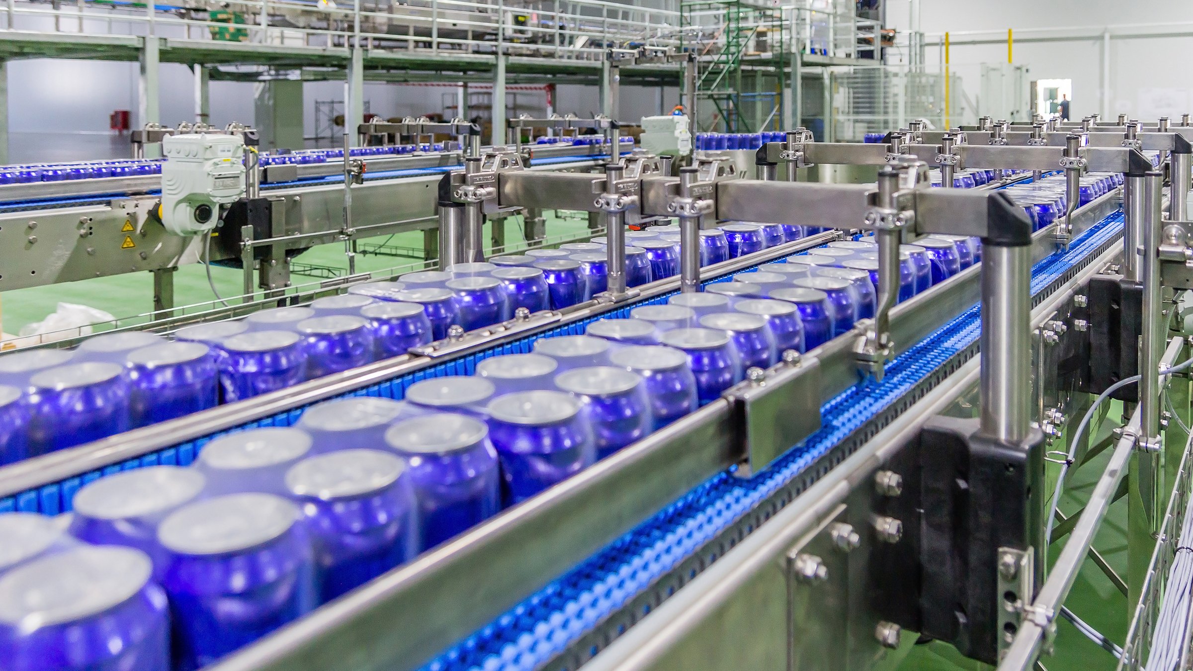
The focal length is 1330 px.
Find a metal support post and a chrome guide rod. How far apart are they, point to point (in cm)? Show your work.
Metal support post: pixel (1150, 346), depth ≈ 151.5 cm
Chrome guide rod: pixel (1007, 342), depth ≈ 107.8 cm
Offset in the image plane ≈ 29.9 cm
Depth offset = 151.5 - 107.8 = 43.7 cm
Total distance = √(offset in the image plane² + depth offset²) = √(29.9² + 43.7²) = 52.9 cm
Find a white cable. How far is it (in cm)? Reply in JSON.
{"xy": [209, 268], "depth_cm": 236.5}
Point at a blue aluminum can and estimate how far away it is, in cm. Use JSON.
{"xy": [356, 516], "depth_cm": 82.6}
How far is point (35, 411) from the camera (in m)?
0.941
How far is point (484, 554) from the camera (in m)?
0.821
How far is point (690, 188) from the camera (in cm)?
122.6
